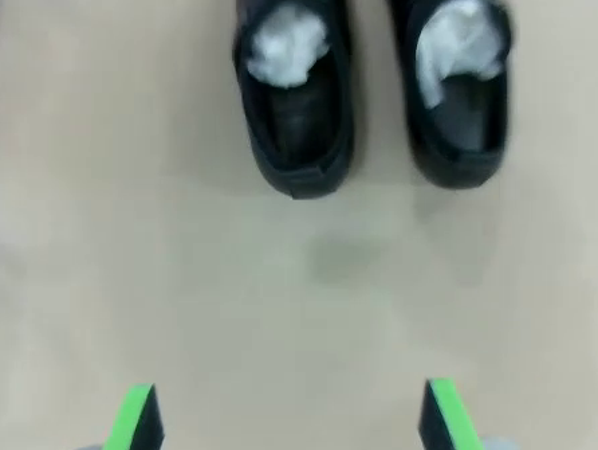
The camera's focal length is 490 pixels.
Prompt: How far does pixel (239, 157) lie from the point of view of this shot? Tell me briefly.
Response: Maybe 39.2 cm.

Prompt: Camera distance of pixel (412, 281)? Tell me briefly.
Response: 38.5 cm or so.

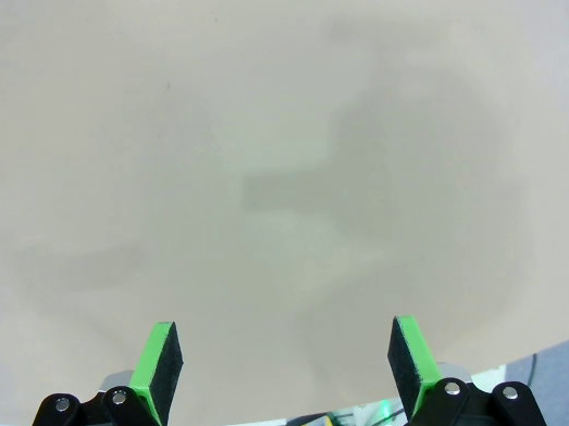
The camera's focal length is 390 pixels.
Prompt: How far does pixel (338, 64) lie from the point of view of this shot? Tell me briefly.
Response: Maybe 27.2 cm.

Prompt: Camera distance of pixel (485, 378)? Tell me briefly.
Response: 50.3 cm or so.

